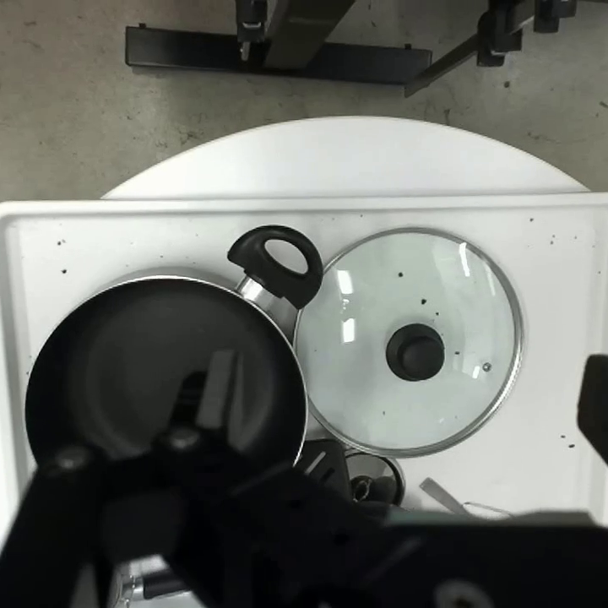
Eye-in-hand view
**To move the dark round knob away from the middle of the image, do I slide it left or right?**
right

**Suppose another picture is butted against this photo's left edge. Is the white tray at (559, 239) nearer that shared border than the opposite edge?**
no

